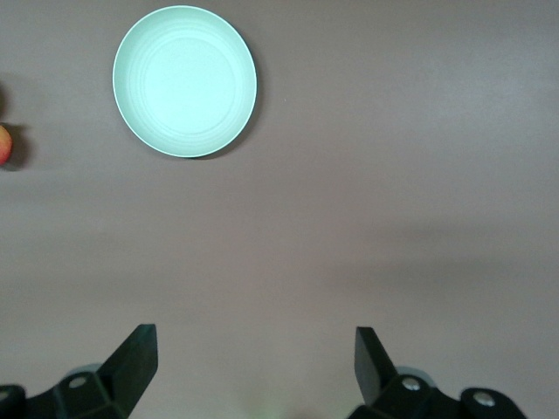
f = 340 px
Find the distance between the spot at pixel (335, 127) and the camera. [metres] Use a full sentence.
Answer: The spot at pixel (335, 127) is at a depth of 0.560 metres.
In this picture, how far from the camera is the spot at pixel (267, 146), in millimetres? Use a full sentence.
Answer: The spot at pixel (267, 146) is at a depth of 568 millimetres.
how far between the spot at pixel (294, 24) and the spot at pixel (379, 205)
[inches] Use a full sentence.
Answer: As the crow flies, the spot at pixel (294, 24) to the spot at pixel (379, 205) is 12.9 inches.
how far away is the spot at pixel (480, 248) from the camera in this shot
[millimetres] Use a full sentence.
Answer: The spot at pixel (480, 248) appears at a camera distance of 592 millimetres.
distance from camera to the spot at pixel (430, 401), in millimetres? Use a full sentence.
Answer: Looking through the camera, the spot at pixel (430, 401) is about 98 millimetres away.
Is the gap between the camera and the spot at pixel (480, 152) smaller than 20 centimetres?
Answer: No.
